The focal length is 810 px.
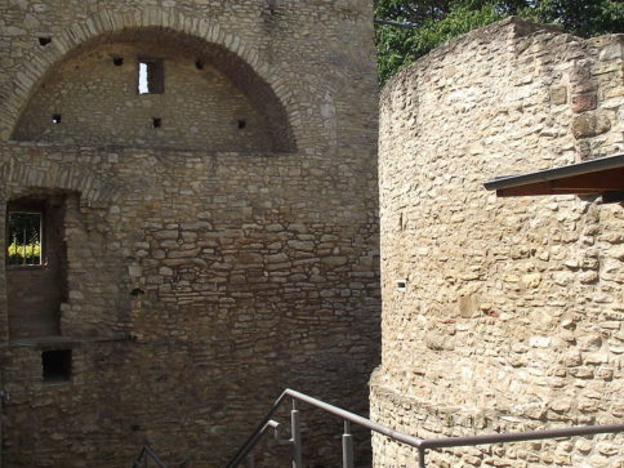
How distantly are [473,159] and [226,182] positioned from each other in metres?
5.25

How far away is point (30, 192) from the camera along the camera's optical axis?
10.6 m

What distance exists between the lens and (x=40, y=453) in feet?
33.4

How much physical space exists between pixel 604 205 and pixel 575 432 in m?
3.03

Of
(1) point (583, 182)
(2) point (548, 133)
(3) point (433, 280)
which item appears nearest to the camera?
(1) point (583, 182)

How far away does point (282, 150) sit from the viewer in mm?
12355

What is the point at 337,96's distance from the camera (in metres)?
12.4

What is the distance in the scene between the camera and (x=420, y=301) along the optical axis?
7791mm

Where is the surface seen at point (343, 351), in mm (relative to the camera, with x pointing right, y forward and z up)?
(463, 11928, -1708)

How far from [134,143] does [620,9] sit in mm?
10887

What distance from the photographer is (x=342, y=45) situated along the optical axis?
1257 centimetres

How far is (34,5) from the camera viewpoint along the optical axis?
10.9 m

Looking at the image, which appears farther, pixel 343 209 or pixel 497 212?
pixel 343 209

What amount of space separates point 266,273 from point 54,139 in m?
3.50

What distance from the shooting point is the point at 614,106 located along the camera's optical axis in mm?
5773

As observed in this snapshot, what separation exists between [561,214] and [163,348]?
21.0ft

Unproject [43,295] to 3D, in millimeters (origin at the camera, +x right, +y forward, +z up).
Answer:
(-3745, 11457, -857)

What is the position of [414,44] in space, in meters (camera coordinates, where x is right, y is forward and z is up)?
(2.23, 17.48, 4.12)

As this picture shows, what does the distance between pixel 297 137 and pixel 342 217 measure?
137 centimetres

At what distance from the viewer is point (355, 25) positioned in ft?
41.6

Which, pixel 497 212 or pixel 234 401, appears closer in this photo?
pixel 497 212

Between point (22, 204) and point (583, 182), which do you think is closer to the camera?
point (583, 182)

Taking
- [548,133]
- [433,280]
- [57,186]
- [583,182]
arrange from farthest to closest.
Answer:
[57,186] > [433,280] > [548,133] > [583,182]
